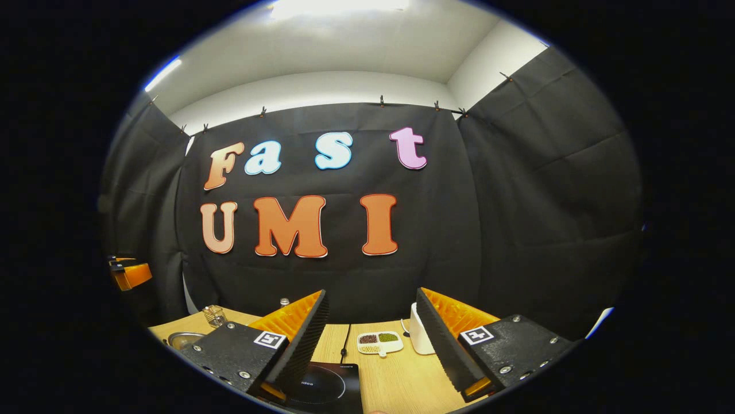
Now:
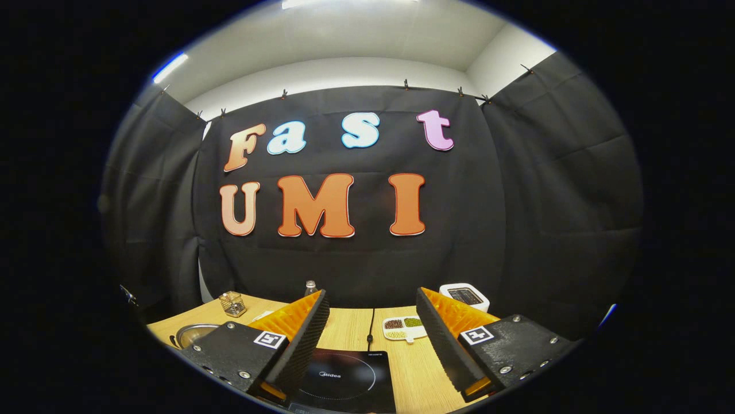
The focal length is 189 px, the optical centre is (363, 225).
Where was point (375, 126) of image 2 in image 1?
[348, 146]
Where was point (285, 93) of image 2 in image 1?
[263, 110]
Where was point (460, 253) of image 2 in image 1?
[434, 270]
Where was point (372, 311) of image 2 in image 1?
[348, 327]
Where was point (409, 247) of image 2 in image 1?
[382, 266]
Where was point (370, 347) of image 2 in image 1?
[343, 360]
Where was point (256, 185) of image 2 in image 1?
[234, 205]
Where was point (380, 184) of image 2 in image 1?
[352, 206]
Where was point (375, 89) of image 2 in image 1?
[350, 108]
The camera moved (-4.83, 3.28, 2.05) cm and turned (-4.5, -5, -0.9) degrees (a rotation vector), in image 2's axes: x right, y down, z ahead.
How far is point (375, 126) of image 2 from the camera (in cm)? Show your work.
Match in image 1: (348, 146)
Lens distortion: too large to triangulate
Estimated depth ≈ 76.3 cm
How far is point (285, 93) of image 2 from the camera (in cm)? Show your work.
Match in image 1: (263, 110)
Lens distortion: too large to triangulate
Estimated depth ≈ 80.0 cm
